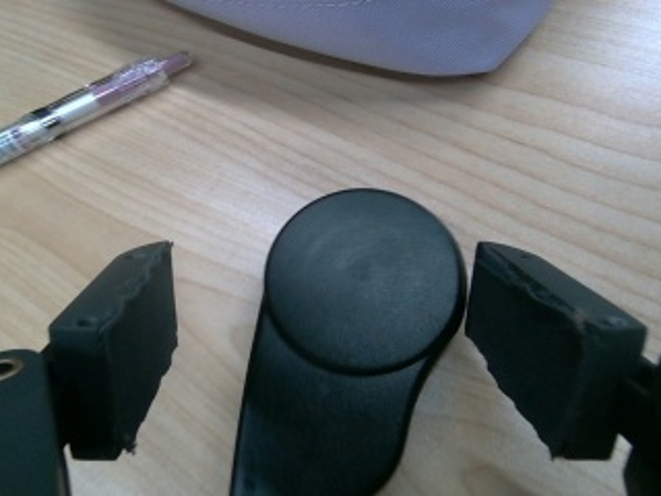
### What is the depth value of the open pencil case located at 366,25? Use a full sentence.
The open pencil case located at 366,25 is at a depth of 129 mm.

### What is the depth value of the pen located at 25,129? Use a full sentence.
The pen located at 25,129 is at a depth of 153 mm.

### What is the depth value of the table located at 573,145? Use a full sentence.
The table located at 573,145 is at a depth of 139 mm.

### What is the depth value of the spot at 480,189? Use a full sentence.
The spot at 480,189 is at a depth of 136 mm.

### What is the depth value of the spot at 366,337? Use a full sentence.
The spot at 366,337 is at a depth of 107 mm.

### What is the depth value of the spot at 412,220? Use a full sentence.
The spot at 412,220 is at a depth of 119 mm.

